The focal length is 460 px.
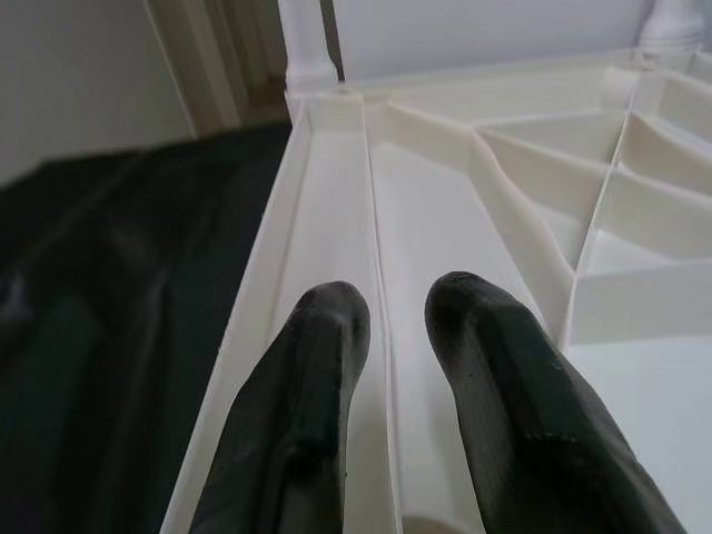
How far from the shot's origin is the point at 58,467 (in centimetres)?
19.9

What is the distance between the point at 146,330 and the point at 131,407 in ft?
0.211

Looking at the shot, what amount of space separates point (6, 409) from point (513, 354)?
0.927 feet

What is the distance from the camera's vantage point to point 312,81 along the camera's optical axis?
369 millimetres

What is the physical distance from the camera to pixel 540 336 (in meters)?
0.069

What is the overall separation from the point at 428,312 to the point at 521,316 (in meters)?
0.029

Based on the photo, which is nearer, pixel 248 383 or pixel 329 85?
pixel 248 383

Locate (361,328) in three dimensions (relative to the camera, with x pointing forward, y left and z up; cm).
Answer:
(9.4, 0.0, -1.3)

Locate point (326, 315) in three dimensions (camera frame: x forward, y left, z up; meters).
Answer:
(0.078, 0.006, -0.009)

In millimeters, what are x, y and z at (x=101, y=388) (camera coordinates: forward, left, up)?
(239, 138, -66)

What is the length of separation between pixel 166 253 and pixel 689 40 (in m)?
0.486

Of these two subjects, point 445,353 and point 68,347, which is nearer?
point 445,353

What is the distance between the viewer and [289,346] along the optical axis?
0.228ft

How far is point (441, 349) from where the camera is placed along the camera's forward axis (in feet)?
0.313

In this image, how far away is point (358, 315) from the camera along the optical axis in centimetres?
9.2

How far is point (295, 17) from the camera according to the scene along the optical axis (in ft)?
1.162

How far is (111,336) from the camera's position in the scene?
27.9 cm

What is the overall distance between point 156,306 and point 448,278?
0.256 meters

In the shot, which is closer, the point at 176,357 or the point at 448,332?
the point at 448,332

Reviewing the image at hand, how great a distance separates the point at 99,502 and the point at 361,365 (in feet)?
0.500

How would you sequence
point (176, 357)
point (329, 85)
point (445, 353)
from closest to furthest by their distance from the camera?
point (445, 353)
point (176, 357)
point (329, 85)

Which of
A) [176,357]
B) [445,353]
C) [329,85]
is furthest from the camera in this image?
[329,85]

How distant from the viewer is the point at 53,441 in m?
0.213
